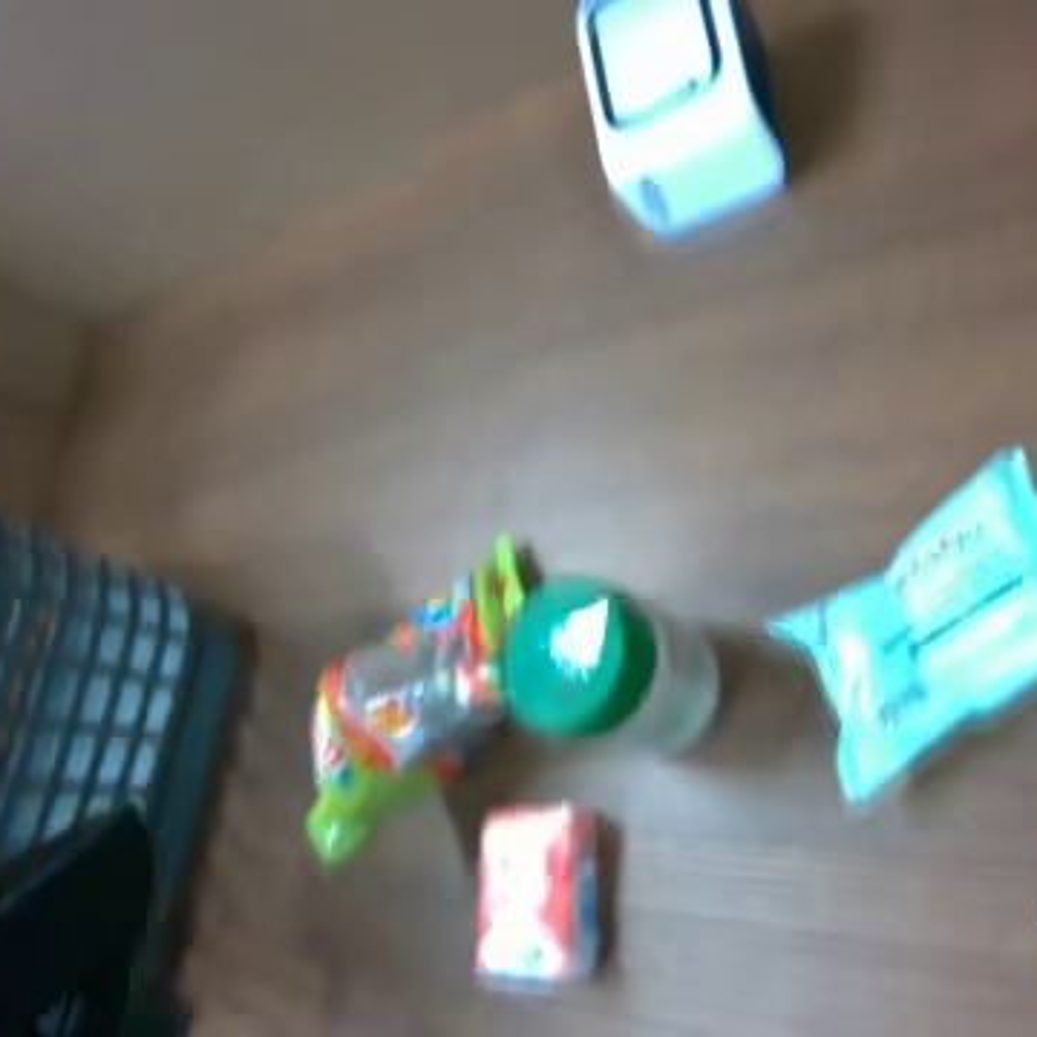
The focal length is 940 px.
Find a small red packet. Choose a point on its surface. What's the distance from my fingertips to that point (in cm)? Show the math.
Where the fingertips would meet: pixel (597, 858), depth ~ 9.5 cm
Small red packet: pixel (540, 926), depth ~ 41.5 cm
Ahead = object depth - fingertip depth = 41.5 - 9.5 = 32.0 cm
Right of the fingertips ~ -2.6 cm
Down from the fingertips ~ 14.8 cm
Straight-line distance = sqrt(ahead**2 + right**2 + down**2) = sqrt(32.0**2 + (-2.6)**2 + 14.8**2) = 35.4 cm
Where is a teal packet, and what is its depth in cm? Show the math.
Pixel: (995, 609)
Edge pixels: (908, 540), (1007, 709)
Apparent span = sqrt((1007 - 908)**2 + (709 - 540)**2) = 196 px
True span ~ 7.3 cm
Distance from the camera = focal length * true span / apparent span = 940 * 7.3 / 196 = 35.0 cm
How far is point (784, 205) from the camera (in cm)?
51.1
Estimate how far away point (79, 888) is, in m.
0.08
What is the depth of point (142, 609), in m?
0.61
